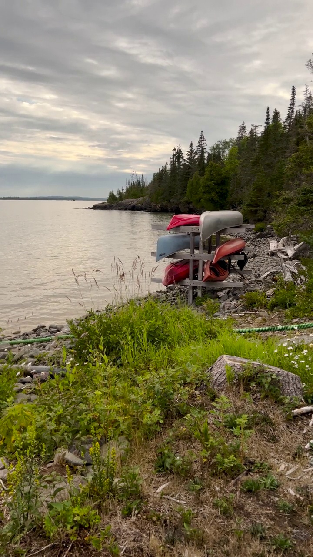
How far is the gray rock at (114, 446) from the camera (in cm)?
315.0
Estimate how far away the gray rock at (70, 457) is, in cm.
305.9
